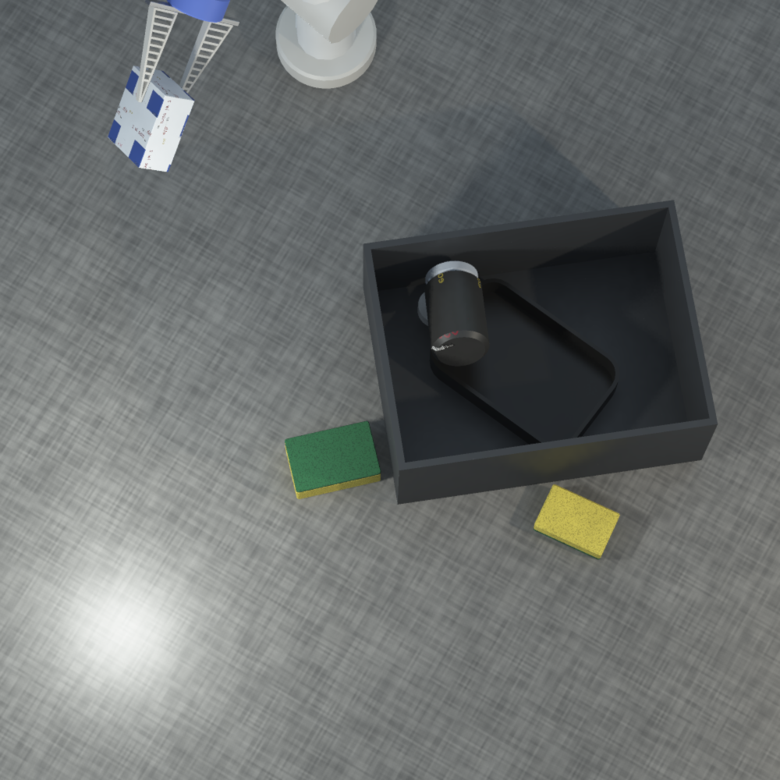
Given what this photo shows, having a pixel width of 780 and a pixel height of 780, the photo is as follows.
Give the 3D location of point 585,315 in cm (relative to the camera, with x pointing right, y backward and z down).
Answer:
(25.8, -354.2, -9.8)

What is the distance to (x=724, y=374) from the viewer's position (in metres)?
3.52

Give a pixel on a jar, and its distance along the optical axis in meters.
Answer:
(455, 313), 3.380 meters

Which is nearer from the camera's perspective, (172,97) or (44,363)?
(172,97)

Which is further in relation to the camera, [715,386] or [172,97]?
[715,386]

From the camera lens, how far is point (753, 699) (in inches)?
133.83

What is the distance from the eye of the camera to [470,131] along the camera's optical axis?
142.49 inches

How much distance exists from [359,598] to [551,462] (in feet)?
0.99

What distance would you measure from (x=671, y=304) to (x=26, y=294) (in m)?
0.85

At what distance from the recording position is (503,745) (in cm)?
338.0

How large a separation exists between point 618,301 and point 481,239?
24.0 cm

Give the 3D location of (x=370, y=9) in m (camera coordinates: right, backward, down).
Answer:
(-0.026, -3.507, -0.497)

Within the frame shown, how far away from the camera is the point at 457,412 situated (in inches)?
137.88

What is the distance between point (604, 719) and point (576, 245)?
61.5 centimetres

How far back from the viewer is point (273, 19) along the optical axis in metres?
3.66

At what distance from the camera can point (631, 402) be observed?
3508 mm

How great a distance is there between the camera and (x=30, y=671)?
3.40m
